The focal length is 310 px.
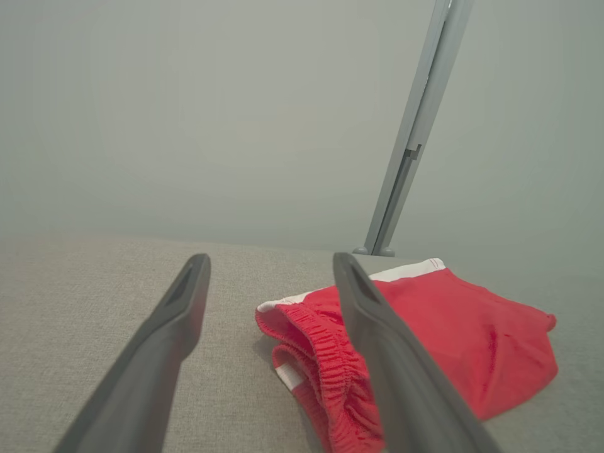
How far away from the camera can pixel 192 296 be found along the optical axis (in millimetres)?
83

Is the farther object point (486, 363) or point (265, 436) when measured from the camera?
point (486, 363)

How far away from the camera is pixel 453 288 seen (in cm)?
36.5

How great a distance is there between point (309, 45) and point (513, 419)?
59.3 centimetres

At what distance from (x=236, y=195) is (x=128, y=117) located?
25.3 centimetres

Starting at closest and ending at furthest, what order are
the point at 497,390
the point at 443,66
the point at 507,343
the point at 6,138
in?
the point at 497,390 < the point at 507,343 < the point at 6,138 < the point at 443,66

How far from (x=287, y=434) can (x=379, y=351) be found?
0.163 metres

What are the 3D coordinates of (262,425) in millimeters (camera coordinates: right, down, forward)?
(-25, 127, 199)

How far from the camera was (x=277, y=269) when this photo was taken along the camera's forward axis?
379mm

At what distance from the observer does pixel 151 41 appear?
50.0 centimetres

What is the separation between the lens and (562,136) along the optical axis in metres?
0.730

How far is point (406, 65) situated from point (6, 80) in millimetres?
730

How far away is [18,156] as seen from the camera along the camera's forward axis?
0.528 metres

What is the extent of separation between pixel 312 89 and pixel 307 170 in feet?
0.526

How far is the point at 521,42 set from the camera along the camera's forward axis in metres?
0.637

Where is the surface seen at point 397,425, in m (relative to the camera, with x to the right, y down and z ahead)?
(0.018, 0.038, 0.062)

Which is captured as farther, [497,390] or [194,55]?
[194,55]

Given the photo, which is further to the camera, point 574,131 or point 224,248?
point 574,131

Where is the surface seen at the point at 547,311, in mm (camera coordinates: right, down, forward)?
(295, 103, 394)

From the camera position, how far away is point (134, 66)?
1.673ft

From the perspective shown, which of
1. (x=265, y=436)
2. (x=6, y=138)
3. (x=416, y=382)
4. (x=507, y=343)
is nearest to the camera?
(x=416, y=382)

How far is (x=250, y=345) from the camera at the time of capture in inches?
10.04
